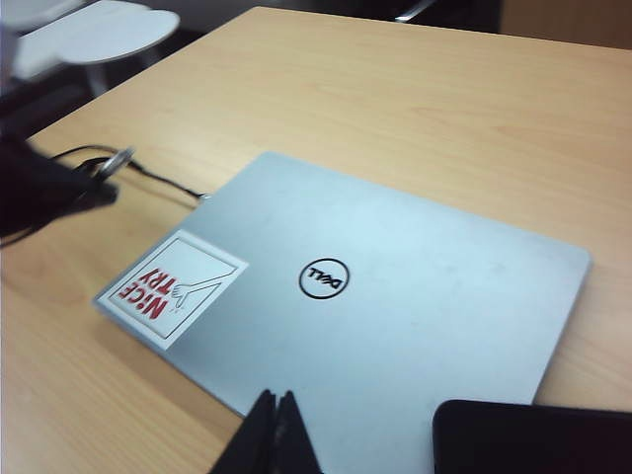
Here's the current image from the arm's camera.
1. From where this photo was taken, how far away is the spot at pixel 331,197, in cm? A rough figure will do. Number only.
41
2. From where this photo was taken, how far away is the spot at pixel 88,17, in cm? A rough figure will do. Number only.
230
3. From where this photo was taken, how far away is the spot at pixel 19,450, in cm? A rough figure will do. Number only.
31
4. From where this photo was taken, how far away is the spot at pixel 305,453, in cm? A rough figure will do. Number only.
8
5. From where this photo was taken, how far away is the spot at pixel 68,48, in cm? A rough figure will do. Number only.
202
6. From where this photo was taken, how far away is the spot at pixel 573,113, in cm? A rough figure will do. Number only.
48
